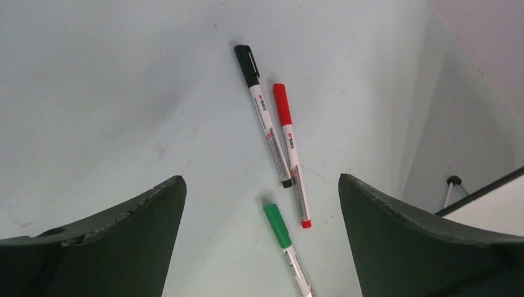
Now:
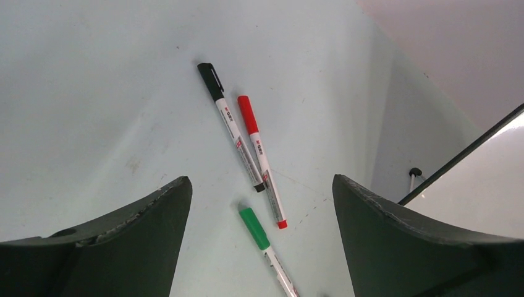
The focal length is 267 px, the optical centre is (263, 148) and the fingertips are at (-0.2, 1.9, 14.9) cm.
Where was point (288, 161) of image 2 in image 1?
[319, 158]
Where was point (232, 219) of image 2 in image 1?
[255, 214]
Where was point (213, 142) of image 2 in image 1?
[243, 131]
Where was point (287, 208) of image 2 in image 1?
[312, 207]
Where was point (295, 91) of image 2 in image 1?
[334, 83]
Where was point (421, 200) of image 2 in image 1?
[460, 214]
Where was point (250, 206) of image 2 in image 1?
[275, 202]
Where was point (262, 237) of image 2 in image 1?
[284, 235]
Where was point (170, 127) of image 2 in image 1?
[201, 111]
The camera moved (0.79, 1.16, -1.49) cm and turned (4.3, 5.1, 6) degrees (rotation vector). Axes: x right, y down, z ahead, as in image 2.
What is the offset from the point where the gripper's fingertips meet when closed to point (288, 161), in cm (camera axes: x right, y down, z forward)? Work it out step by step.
Same point in image 1: (319, 158)
Lens distortion: small
Corrected for the turn = (319, 158) rotated by (-4.3, -5.1, -6) degrees = (297, 173)
Shift in y = 173 − 161 = 12 px
Pixels from centre = 173 − 148 = 25 px
Depth = (focal length × move down − pixels from centre × move ahead) ÷ shift = (267 × 1.16 − 25 × (-1.49)) ÷ 12 = (309.72 − (-37.25)) ÷ 12 = 346.97 ÷ 12 = 28.9 cm
Right of the camera = (x − centre x) × depth ÷ focal length = (288 − 263) × 28.9 ÷ 267 = 2.7 cm
Down from the camera = (y − centre y) × depth ÷ focal length = (161 − 148) × 28.9 ÷ 267 = 1.4 cm
From the fingertips = (right, down, depth) − fingertips = (2.7, 1.4, 28.9) − (-0.2, 1.9, 14.9) = (2.9, -0.5, 14.0) cm
Would closing now pinch that exact spot? no
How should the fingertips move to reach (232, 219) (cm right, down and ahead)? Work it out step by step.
Same point in image 1: (255, 214)
Lens distortion: small
Corrected for the turn = (255, 214) rotated by (-4.3, -5.1, -6) degrees = (239, 238)
Shift in y = 238 − 219 = 19 px
Pixels from centre = 238 − 148 = 90 px
Depth = (focal length × move down − pixels from centre × move ahead) ÷ shift = (267 × 1.16 − 90 × (-1.49)) ÷ 19 = (309.72 − (-134.1)) ÷ 19 = 443.82 ÷ 19 = 23.4 cm
Right of the camera = (x − centre x) × depth ÷ focal length = (232 − 263) × 23.4 ÷ 267 = -2.7 cm
Down from the camera = (y − centre y) × depth ÷ focal length = (219 − 148) × 23.4 ÷ 267 = 6.2 cm
From the fingertips = (right, down, depth) − fingertips = (-2.7, 6.2, 23.4) − (-0.2, 1.9, 14.9) = (-2.5, 4.3, 8.5) cm
Would closing now pinch that exact spot? no
